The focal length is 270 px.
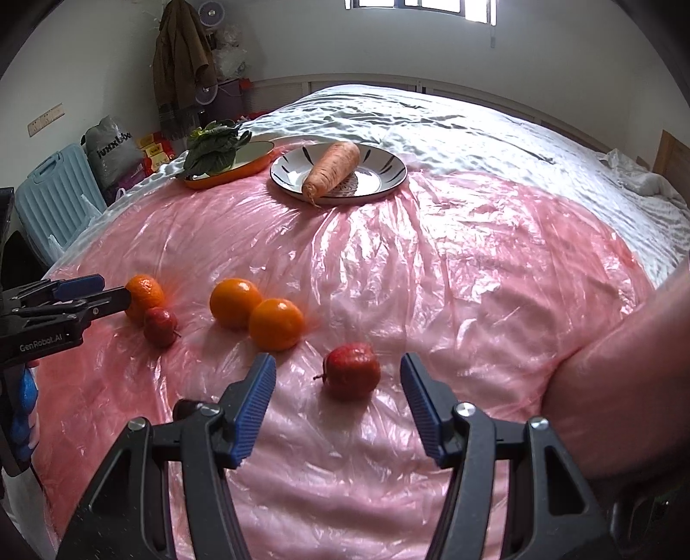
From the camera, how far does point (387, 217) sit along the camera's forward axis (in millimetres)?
269

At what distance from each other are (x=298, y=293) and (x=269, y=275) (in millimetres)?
35

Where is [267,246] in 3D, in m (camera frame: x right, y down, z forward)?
(-0.068, -0.040, 0.246)

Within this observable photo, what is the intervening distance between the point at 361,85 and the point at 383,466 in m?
1.39

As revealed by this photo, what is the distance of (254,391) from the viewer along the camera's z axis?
90 millimetres

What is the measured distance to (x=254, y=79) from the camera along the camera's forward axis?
5.037 ft

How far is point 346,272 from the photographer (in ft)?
0.71

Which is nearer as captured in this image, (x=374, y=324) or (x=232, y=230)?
(x=374, y=324)

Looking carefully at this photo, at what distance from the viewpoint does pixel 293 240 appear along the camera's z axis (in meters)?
0.25

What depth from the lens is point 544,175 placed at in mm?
385

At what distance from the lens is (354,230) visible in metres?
0.26

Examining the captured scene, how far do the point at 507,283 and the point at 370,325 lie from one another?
13.3 cm

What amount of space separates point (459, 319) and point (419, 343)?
39 millimetres

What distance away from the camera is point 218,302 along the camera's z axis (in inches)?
7.35

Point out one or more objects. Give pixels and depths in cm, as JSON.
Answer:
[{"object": "dark fruit", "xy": [184, 406], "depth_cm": 13.3}]

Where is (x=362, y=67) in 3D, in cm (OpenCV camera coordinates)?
(16.5, -148.7, 131.8)

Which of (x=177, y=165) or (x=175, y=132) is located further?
(x=175, y=132)
